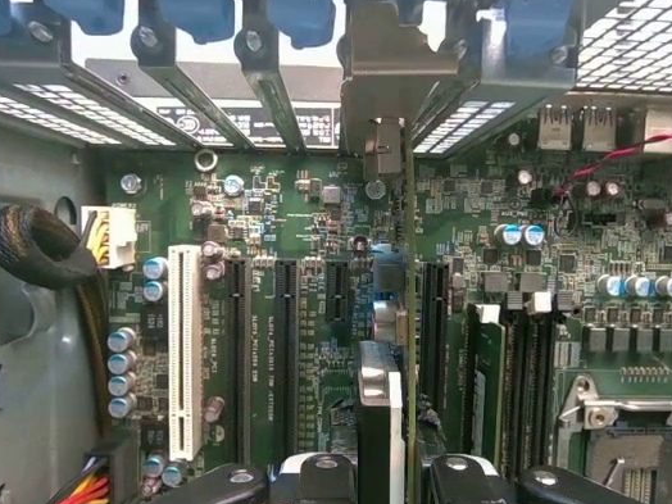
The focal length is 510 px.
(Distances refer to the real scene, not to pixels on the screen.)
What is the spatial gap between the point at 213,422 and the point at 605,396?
17.1 centimetres

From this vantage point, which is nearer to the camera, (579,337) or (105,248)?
(105,248)

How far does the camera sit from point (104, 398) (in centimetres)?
20.9

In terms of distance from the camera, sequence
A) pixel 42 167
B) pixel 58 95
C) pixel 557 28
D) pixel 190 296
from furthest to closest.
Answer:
pixel 190 296 > pixel 42 167 > pixel 58 95 > pixel 557 28

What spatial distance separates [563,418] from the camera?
212 millimetres

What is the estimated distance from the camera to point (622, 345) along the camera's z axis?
0.681 feet

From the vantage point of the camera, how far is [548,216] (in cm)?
21.1

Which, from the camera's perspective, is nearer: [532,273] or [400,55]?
[400,55]

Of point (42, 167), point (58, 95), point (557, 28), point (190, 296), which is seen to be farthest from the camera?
point (190, 296)

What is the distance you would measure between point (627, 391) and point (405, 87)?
0.596ft

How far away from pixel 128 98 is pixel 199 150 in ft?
0.258

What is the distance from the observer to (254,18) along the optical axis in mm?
98

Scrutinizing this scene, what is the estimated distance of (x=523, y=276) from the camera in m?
0.210

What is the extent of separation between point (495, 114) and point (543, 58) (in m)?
0.028

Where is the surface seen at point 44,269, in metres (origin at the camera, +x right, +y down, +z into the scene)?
(-0.086, 0.005, 0.151)

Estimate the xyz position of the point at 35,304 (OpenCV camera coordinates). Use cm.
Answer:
(-9.6, 1.7, 16.3)

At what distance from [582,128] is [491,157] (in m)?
0.036

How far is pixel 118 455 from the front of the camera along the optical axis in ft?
0.641

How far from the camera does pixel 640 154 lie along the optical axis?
18.8 centimetres

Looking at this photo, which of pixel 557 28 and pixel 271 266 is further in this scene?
pixel 271 266

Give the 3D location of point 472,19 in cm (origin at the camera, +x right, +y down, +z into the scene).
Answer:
(2.7, -4.6, 10.0)

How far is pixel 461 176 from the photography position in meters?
0.210

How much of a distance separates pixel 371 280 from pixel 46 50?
5.54 inches
